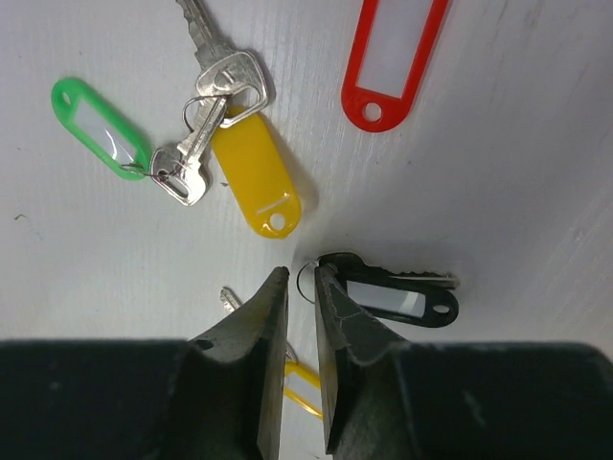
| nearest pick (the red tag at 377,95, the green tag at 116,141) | red tag |
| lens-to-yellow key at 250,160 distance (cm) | 13 |
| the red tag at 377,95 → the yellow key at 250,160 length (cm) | 5 |
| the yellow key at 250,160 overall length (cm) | 4 |
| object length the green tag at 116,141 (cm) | 5 |
